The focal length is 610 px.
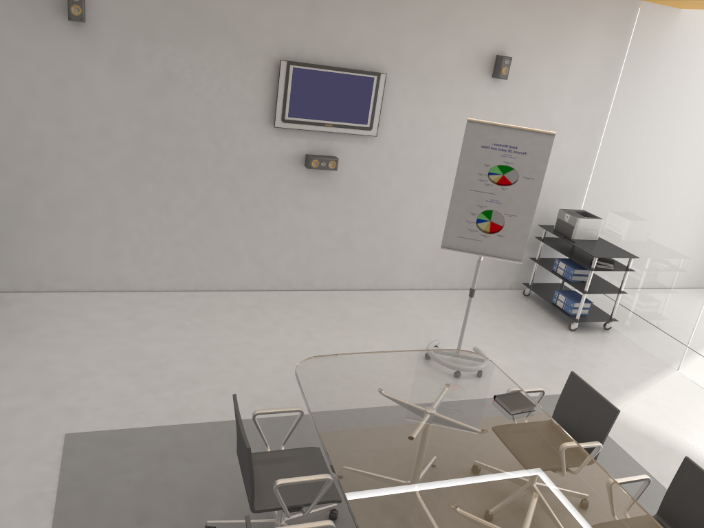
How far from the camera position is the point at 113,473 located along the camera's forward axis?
11.6 ft

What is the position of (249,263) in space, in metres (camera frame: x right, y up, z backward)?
(-1.01, 0.00, -6.04)

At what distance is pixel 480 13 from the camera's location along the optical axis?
5808 mm

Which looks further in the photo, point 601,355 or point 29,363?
point 601,355

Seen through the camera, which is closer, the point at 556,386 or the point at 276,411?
the point at 276,411

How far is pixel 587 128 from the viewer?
22.0 ft

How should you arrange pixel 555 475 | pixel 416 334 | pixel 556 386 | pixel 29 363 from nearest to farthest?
pixel 555 475 < pixel 29 363 < pixel 556 386 < pixel 416 334

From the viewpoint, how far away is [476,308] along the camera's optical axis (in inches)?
258

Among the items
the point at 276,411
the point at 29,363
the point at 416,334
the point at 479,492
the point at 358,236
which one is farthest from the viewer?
the point at 358,236

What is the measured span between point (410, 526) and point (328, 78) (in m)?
4.11

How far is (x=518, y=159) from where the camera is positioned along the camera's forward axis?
4656mm

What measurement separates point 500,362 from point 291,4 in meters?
3.64

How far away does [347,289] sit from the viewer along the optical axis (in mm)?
6510

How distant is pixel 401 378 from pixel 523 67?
3981 mm

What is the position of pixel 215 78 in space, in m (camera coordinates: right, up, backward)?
(-1.18, 1.61, -5.27)

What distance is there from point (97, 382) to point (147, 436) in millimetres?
735

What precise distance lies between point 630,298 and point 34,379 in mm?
5586

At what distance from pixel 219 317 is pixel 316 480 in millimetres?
2955

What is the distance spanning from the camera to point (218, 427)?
4068 millimetres

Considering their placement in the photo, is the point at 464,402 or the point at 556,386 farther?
the point at 556,386

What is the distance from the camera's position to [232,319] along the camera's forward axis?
553 cm

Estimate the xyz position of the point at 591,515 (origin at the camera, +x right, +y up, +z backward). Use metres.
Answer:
(1.07, -1.13, -2.73)

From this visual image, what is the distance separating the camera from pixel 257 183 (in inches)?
226
